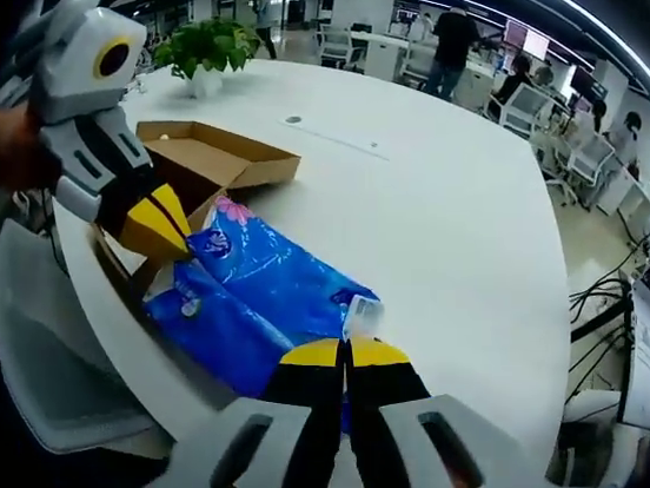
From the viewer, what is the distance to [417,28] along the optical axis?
132.08 inches

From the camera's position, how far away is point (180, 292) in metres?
0.127

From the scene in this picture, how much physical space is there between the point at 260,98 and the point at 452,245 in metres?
0.683

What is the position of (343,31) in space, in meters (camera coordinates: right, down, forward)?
(0.180, -2.803, 2.386)

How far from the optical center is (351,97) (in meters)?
0.690

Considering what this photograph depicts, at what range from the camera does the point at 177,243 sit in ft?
0.419

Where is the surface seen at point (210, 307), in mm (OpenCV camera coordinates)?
(-64, 35, 124)

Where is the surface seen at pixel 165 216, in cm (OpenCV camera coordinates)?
(-9.5, -1.5, 12.5)

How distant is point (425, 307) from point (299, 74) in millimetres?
982

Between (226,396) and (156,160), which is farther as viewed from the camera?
(156,160)

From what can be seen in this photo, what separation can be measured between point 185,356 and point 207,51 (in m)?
0.820

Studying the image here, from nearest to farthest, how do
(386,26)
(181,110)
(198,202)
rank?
(198,202), (181,110), (386,26)

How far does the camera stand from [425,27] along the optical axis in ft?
10.678

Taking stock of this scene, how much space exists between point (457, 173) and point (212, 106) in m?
0.712

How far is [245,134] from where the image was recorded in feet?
1.672

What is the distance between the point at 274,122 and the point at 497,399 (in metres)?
0.688

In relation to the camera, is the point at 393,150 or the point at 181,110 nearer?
the point at 393,150

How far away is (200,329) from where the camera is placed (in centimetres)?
12.1

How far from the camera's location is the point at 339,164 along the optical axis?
1.475 feet

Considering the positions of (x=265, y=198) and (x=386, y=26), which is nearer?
(x=265, y=198)

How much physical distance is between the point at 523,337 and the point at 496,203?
28.4cm

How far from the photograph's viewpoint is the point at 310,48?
388.9cm

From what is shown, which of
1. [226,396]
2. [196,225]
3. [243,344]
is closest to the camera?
[243,344]
